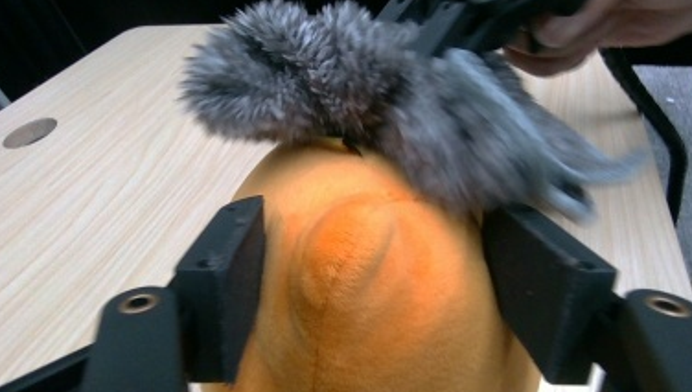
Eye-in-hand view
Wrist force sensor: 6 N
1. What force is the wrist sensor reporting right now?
6 N
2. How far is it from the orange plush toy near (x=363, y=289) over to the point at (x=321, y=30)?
65 millimeters
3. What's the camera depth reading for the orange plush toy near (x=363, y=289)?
79 millimeters
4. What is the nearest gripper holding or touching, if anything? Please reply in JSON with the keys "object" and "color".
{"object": "soft plush item", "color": "orange"}
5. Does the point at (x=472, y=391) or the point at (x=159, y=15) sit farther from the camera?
The point at (x=159, y=15)
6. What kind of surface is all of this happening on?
A light wood-grain table
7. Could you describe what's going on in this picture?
A gripper with two black jaws is around a soft orange object that looks like a plush toy. Just beyond it, a fuzzy grey item is blurred as if moving, with a hand and some black hardware at the upper right. Everything is on or above a light wood-grain table.
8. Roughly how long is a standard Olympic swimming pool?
50 metres
